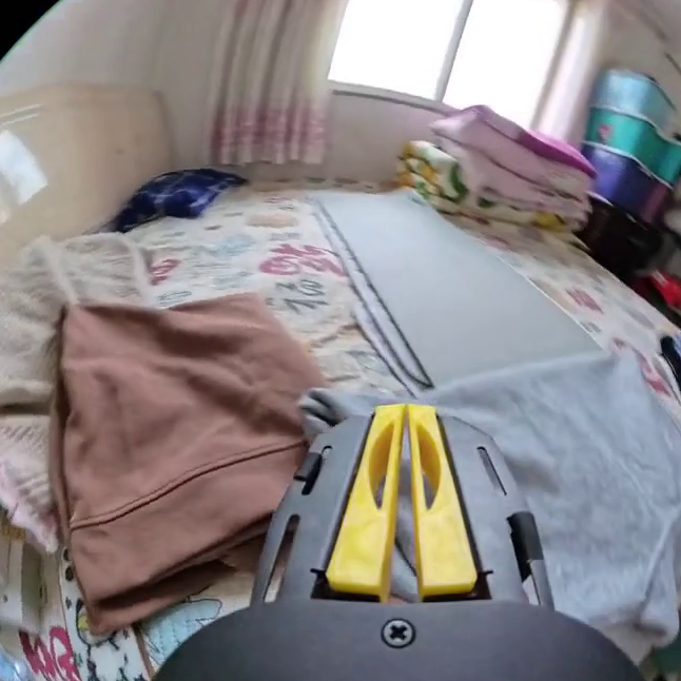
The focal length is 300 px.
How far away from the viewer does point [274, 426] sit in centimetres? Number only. 33.9
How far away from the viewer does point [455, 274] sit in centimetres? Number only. 76.2
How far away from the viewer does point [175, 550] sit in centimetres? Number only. 20.9
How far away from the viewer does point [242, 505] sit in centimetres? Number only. 25.5
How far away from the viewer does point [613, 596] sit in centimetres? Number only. 15.3
